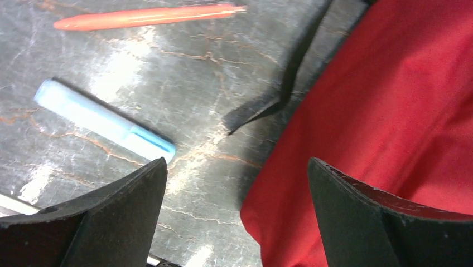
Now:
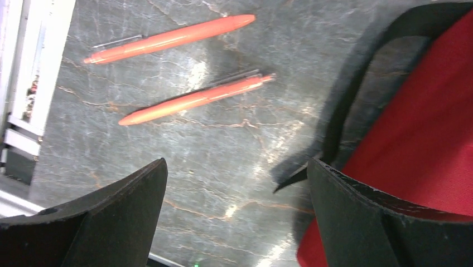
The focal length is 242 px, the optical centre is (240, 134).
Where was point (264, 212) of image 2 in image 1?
[211, 164]
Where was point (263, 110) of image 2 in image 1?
[228, 45]
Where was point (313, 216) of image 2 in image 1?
[259, 171]
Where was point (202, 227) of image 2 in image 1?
hidden
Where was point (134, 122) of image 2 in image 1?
[77, 26]
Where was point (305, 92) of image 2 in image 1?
[268, 34]
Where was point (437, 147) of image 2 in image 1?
[382, 67]
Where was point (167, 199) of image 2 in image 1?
[100, 141]
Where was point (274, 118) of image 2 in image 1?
[237, 56]
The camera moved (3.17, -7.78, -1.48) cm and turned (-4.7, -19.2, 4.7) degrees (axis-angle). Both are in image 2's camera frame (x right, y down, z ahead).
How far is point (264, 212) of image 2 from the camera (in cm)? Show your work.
In image 1: (211, 164)
Lens distortion: small
With the camera's turn undone = (211, 164) rotated by (4.7, 19.2, -4.7) degrees = (295, 143)
Shift in y = 143 - 212 = -69 px
Pixels from centre = 143 - 134 = 9 px
Depth = (focal length · move down - pixels from centre · move ahead) / shift = (242 · (-7.78) - 9 · (-1.48)) / (-69) = (-1882.76 - (-13.32)) / (-69) = -1869.44 / (-69) = 27.1 cm
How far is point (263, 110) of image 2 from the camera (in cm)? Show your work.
In image 1: (228, 45)
Lens distortion: small
With the camera's turn undone = (228, 45) rotated by (4.7, 19.2, -4.7) degrees = (303, 16)
Shift in y = 16 - 110 = -94 px
Pixels from centre = 16 - 134 = -118 px
Depth = (focal length · move down - pixels from centre · move ahead) / shift = (242 · (-7.78) - (-118) · (-1.48)) / (-94) = (-1882.76 - 174.64) / (-94) = -2057.4 / (-94) = 21.9 cm
